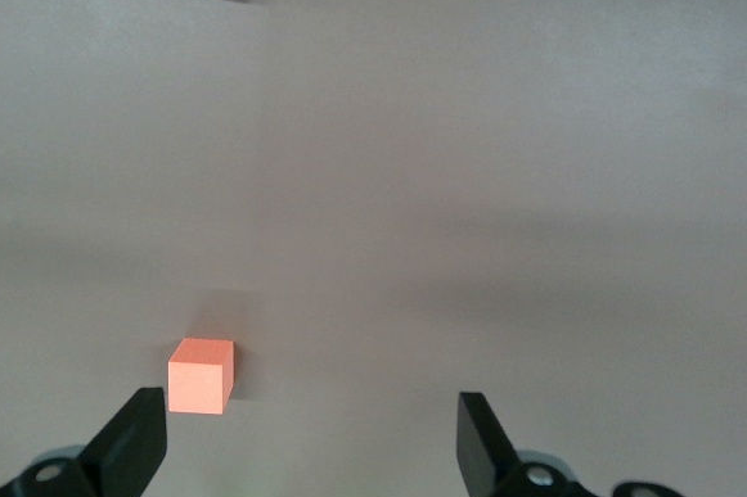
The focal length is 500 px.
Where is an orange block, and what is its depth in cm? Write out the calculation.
Position in the image: (201, 365)
Edge pixels: (198, 413), (202, 340)
Size in pixels = √((202 − 198)² + (413 − 340)²) = 73 px
Physical size ≈ 8.1 cm
Distance from the camera = focal length × physical size / size in pixels = 500 × 8.1 / 73 = 55.5 cm
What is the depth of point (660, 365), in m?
0.62
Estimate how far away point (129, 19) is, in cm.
50.9
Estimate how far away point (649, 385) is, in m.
0.62
